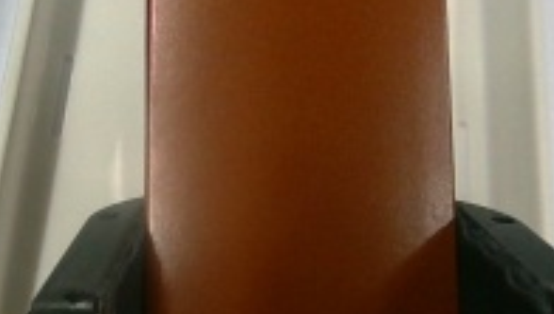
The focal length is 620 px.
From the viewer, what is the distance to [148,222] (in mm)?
79

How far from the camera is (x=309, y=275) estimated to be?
79 mm

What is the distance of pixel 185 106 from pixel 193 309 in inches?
1.05

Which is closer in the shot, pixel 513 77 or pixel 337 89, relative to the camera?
pixel 337 89

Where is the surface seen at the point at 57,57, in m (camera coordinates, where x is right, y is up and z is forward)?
(-0.087, 0.039, 0.242)

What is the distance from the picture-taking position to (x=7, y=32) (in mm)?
247

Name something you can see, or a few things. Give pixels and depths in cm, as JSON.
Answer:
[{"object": "long brown box", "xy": [298, 222], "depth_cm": 8.0}]

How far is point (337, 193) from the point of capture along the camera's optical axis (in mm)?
81

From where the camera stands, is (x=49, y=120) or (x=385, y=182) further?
(x=49, y=120)

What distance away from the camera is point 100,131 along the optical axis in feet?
0.79

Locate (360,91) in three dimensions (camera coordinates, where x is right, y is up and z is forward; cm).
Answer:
(1.1, 0.8, 8.4)

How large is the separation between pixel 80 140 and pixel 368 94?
6.94 inches

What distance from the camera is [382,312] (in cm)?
7.9

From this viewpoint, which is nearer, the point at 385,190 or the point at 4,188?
the point at 385,190

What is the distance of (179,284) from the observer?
77 mm

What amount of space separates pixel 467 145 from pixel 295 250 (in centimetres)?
21.9

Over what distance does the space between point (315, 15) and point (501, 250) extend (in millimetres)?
39

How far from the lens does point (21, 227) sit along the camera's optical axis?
8.39 inches
